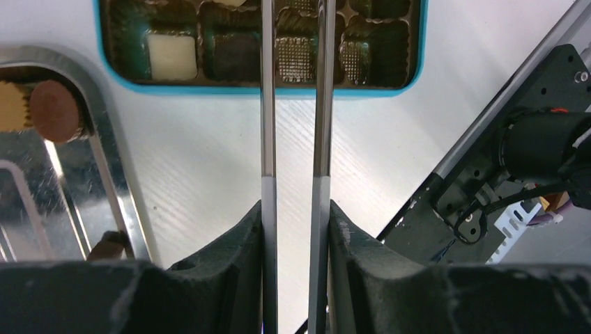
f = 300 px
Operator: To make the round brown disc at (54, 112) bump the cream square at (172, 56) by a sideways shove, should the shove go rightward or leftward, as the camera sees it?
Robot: rightward
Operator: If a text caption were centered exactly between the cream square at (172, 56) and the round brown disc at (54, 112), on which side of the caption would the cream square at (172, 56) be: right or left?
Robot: right
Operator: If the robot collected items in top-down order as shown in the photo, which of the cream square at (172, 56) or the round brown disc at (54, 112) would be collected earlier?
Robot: the cream square
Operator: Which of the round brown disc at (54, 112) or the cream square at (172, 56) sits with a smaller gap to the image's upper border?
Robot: the cream square
